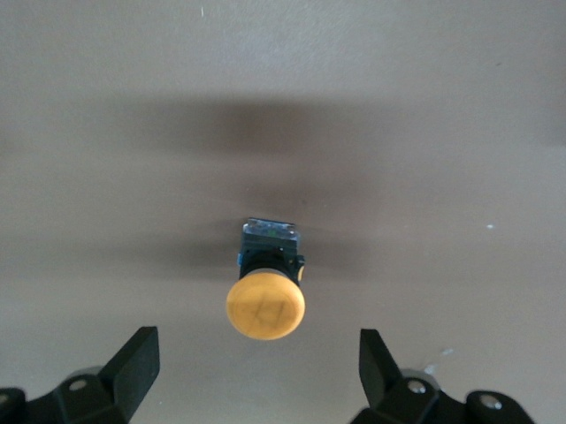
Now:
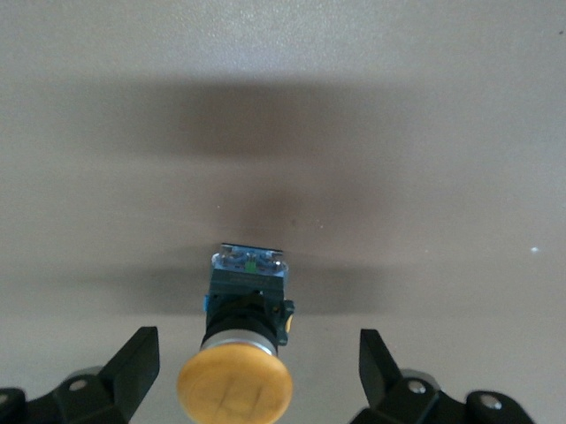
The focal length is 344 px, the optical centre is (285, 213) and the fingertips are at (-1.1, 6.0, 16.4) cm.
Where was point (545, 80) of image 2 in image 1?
[489, 98]
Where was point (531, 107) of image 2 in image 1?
[481, 117]
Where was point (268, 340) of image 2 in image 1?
[287, 276]
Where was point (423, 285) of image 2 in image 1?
[403, 254]
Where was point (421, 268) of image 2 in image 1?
[402, 240]
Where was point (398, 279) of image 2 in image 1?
[384, 248]
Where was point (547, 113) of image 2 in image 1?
[493, 121]
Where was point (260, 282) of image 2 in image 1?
[280, 243]
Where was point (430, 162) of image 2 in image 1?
[406, 157]
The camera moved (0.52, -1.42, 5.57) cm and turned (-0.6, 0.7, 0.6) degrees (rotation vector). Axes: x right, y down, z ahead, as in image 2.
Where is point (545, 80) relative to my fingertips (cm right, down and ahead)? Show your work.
Match in image 1: (489, 98)
Lens distortion: small
Corrected for the turn = (489, 98) rotated by (0.6, -0.7, -0.6) degrees = (483, 93)
Disparity in x = 483 − 545 = -62 px
Pixels from centre = 483 − 285 = 198 px
Depth = (focal length × move right − pixels from centre × move ahead) / disparity = (344 × 0.52 − 198 × 5.57) / (-62) = (178.88 − 1102.86) / (-62) = -923.98 / (-62) = 14.9 cm
Right of the camera = (x − centre x) × depth / focal length = (545 − 285) × 14.9 / 344 = 11.3 cm
Down from the camera = (y − centre y) × depth / focal length = (80 − 213) × 14.9 / 344 = -5.8 cm
Offset = (right, down, depth) − fingertips = (11.3, -5.8, 14.9) − (-1.1, 6.0, 16.4) = (12.4, -11.8, -1.5) cm
If I closed now, would that point be between the fingertips? no
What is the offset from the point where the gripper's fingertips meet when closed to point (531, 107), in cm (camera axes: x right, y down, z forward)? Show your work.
Match in image 1: (481, 117)
Lens distortion: small
Corrected for the turn = (481, 117) rotated by (0.6, -0.7, -0.6) degrees = (475, 112)
Disparity in x = 475 − 531 = -56 px
Pixels from centre = 475 − 285 = 190 px
Depth = (focal length × move right − pixels from centre × move ahead) / disparity = (344 × 0.52 − 190 × 5.57) / (-56) = (178.88 − 1058.3) / (-56) = -879.42 / (-56) = 15.7 cm
Right of the camera ≈ 11.4 cm
Down from the camera ≈ -4.9 cm
Offset = (right, down, depth) − fingertips = (11.4, -4.9, 15.7) − (-1.1, 6.0, 16.4) = (12.5, -10.9, -0.7) cm
If I closed now, would that point be between the fingertips? no
